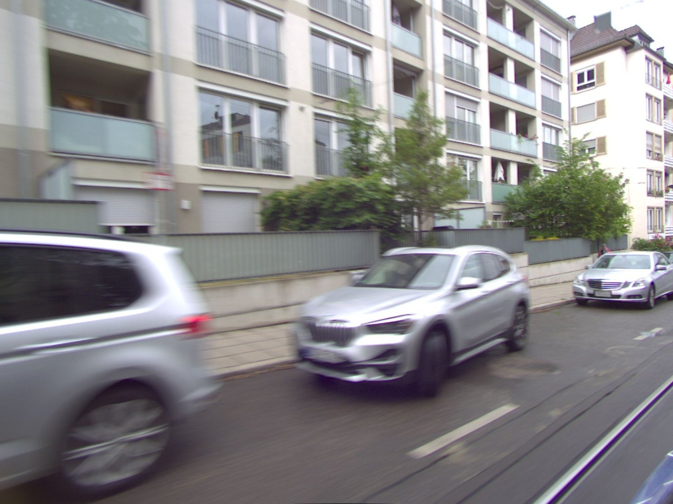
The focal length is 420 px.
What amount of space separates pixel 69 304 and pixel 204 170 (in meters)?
9.67

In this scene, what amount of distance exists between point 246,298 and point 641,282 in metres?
9.89

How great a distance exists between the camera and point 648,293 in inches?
411

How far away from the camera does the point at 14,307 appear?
242 centimetres

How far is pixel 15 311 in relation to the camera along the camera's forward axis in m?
2.41

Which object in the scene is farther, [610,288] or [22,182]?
[610,288]

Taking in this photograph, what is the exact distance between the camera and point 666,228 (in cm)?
3262

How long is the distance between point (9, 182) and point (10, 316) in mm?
8486

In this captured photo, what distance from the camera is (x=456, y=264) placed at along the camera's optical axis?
207 inches

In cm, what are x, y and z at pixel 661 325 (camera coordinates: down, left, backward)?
(138, -634, -804)

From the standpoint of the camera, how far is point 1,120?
8.92 meters

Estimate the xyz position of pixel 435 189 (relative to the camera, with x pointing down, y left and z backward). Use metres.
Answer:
(-1.78, -2.93, -12.28)

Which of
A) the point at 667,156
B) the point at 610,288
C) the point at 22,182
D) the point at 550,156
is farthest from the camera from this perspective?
the point at 667,156

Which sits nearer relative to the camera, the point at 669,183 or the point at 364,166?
the point at 364,166

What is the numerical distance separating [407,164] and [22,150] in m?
9.01

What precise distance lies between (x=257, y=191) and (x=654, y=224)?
108ft

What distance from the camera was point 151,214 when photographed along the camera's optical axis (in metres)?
11.3

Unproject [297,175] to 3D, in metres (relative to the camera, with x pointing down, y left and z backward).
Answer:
(-2.44, 1.29, -13.77)

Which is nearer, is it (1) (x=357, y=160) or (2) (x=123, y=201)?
(2) (x=123, y=201)

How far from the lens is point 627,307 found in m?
10.7

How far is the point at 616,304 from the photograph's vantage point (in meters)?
11.0

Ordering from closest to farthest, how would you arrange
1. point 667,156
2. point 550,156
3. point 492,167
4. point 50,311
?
point 50,311
point 492,167
point 550,156
point 667,156

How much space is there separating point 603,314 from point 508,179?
15529 mm
